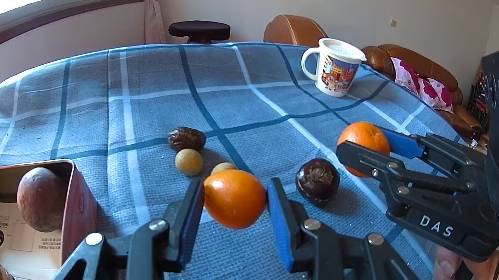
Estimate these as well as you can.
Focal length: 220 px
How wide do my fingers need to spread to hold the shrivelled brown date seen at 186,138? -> 21 millimetres
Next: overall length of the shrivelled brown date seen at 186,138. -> 38 millimetres
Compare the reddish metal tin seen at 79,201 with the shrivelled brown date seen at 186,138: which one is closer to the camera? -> The reddish metal tin
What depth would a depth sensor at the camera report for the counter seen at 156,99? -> 297 millimetres
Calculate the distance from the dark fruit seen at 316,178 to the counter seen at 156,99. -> 237 millimetres
